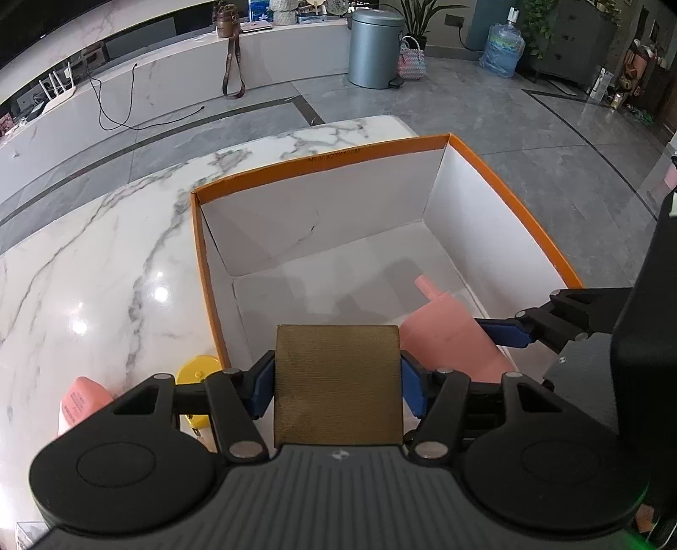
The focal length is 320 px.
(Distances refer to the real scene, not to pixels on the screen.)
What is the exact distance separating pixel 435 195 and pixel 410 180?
1.50 inches

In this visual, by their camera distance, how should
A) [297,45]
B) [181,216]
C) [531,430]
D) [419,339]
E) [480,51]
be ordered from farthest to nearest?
[480,51], [297,45], [181,216], [419,339], [531,430]

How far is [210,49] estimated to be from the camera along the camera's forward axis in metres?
1.057

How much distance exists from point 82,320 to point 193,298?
0.144 meters

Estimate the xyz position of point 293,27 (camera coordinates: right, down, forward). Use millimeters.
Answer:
(-222, -1213, 1128)

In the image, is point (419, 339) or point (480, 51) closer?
point (419, 339)

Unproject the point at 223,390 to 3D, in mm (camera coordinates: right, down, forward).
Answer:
(-36, 33, 88)

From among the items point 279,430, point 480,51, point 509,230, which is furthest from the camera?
point 480,51

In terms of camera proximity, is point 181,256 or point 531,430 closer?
point 531,430

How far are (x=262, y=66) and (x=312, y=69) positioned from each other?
266 millimetres

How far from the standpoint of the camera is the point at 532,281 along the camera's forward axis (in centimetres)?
21.1

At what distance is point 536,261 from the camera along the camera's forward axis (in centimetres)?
20.0

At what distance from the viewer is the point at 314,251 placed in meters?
0.302

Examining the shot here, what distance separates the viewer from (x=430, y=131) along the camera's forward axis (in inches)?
46.22

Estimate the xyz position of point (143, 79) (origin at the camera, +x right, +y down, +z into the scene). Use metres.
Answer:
(-0.901, -0.929, 1.009)

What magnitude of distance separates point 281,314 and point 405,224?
0.523 feet

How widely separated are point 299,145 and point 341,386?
0.365 meters

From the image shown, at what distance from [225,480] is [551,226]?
1.198 metres

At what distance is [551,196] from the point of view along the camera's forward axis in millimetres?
1023

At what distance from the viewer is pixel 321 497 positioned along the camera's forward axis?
0.047m

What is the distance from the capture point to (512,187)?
3.344 ft

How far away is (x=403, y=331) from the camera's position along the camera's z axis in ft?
0.650

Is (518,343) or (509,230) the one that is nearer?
(518,343)
